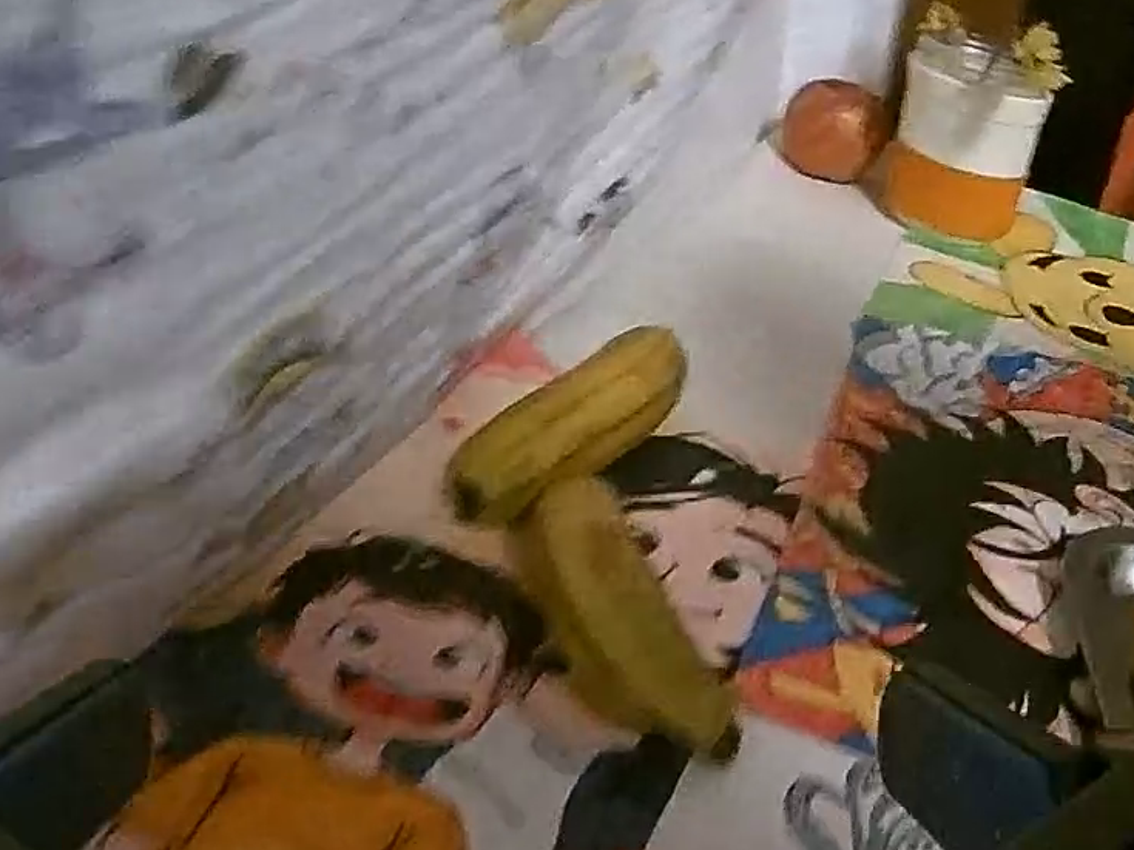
If the fingers spread to 88 mm, is the orange-red fruit near (837,130) too wide for them? (Y/N)
=> N
answer left or right: which way must the orange-red fruit near (837,130) move to be horizontally centred in the image?
=> left
